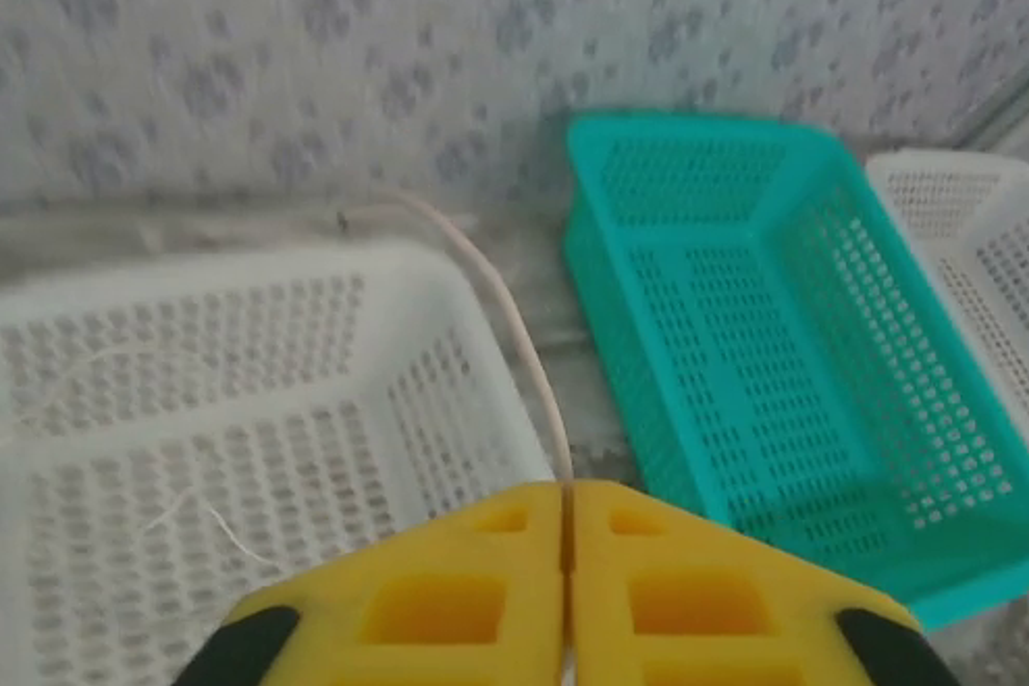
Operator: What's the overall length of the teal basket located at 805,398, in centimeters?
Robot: around 35.6 centimeters
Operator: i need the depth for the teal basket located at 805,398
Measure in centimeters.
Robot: Roughly 62.5 centimeters from the viewpoint.
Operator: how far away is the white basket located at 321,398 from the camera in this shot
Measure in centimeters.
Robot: Maybe 47.1 centimeters.
